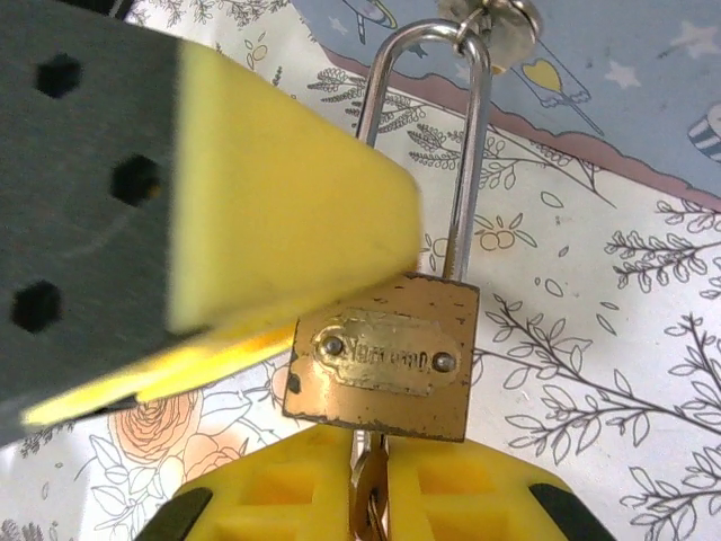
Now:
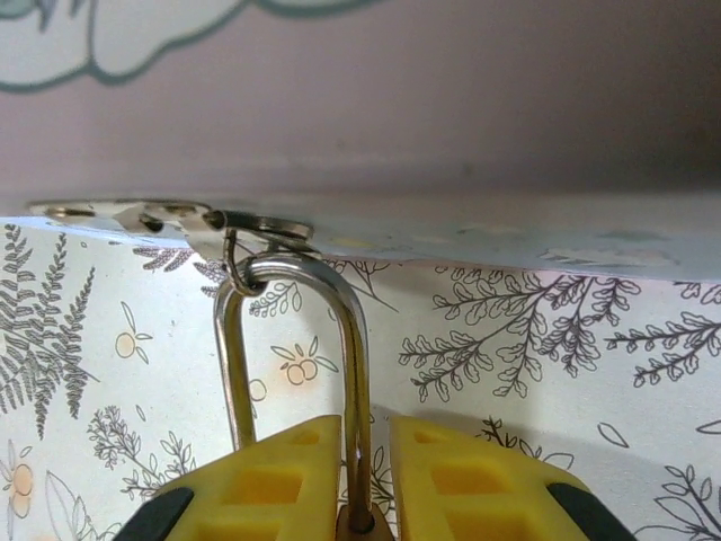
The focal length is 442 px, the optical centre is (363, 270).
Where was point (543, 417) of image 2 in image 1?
out of view
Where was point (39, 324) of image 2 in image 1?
hidden
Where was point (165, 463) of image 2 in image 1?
hidden
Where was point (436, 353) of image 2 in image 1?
[647, 249]
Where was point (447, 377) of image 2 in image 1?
[654, 271]
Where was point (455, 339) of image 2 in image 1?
[671, 241]
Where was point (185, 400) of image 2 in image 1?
hidden
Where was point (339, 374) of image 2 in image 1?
[537, 250]
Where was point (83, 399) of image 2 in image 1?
hidden
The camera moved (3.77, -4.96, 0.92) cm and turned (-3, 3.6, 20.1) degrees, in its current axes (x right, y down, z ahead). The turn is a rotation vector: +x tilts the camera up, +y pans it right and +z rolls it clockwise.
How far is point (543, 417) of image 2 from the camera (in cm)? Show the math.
In image 1: out of view, so can't triangulate
Estimated depth ≈ 8.6 cm
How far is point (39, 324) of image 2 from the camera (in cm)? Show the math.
In image 1: hidden, so can't triangulate
Estimated depth ≈ 15.5 cm
